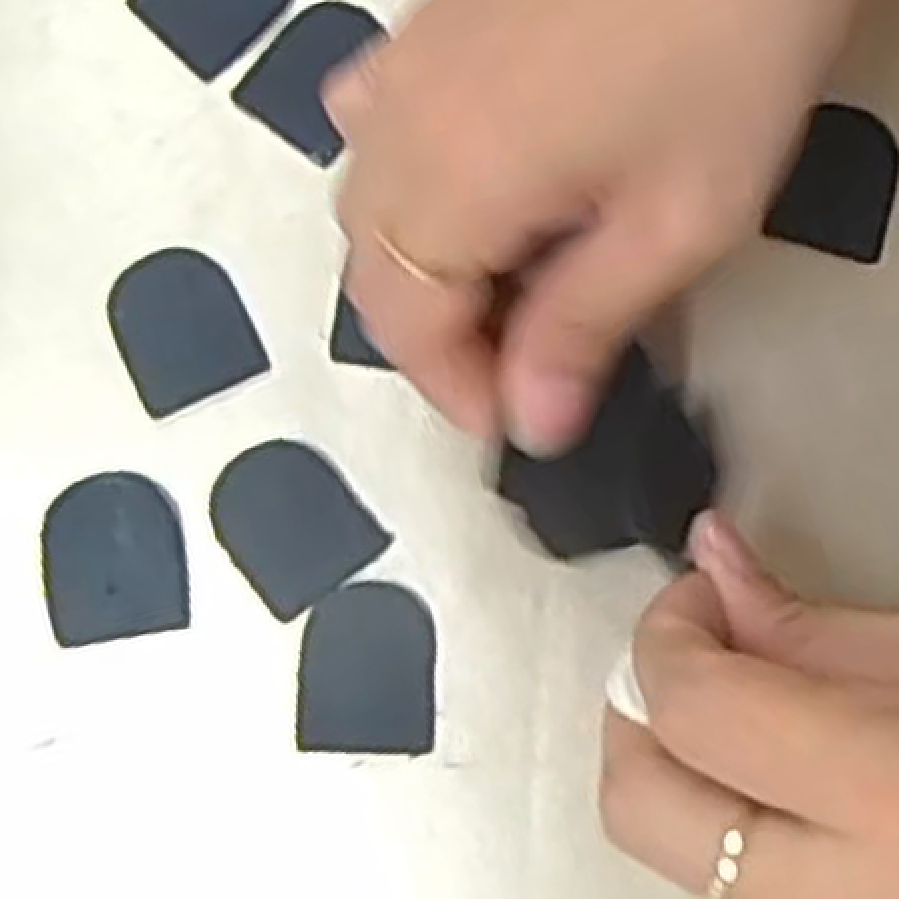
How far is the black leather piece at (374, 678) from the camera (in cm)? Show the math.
Endpoints: (369, 580), (369, 755)
Actual size ≈ 3.6 cm
Size in the image = 755 − 580 = 175 px
Focal length ≈ 1470 px
Distance = focal length × actual size / size in the image = 1470 × 3.6 / 175 = 30.2 cm
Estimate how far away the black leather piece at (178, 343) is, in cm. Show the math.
Endpoints: (149, 254), (212, 395)
Actual size ≈ 3.3 cm
Size in the image = √((212 − 149)² + (395 − 254)²) = 154 px
Distance = focal length × actual size / size in the image = 1470 × 3.3 / 154 = 31.5 cm
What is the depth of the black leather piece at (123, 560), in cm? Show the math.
Endpoints: (116, 472), (116, 641)
Actual size ≈ 3.5 cm
Size in the image = 641 − 472 = 169 px
Distance = focal length × actual size / size in the image = 1470 × 3.5 / 169 = 30.4 cm
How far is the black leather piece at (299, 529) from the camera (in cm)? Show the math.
Endpoints: (237, 456), (338, 586)
Actual size ≈ 3.5 cm
Size in the image = √((338 − 237)² + (586 − 456)²) = 165 px
Distance = focal length × actual size / size in the image = 1470 × 3.5 / 165 = 31.2 cm
